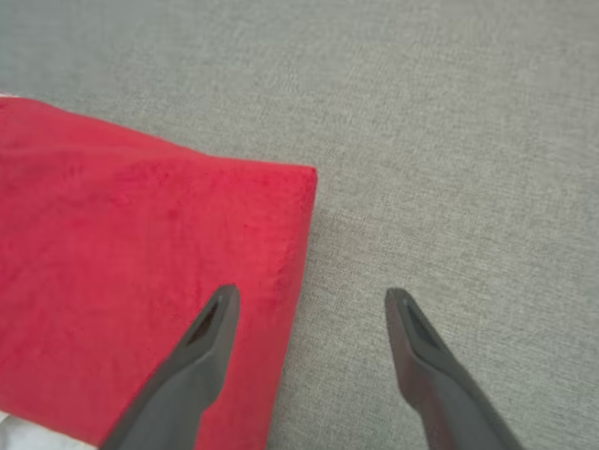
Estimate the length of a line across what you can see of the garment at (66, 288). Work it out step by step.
Real size ~ 14.1 cm
Edge pixels: (34, 422), (107, 122)
Size in the image = sqrt((107 - 34)**2 + (422 - 122)**2) = 309 px
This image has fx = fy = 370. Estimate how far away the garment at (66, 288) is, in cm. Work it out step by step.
Distance = focal length * real size / size in the image = 370 * 14.1 / 309 = 16.9 cm
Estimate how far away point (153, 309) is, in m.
0.149
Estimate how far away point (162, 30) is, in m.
0.250
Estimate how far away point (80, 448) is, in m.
0.157
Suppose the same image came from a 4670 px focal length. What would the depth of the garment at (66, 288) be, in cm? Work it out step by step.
Distance = focal length * real size / size in the image = 4670 * 14.1 / 309 = 213.1 cm
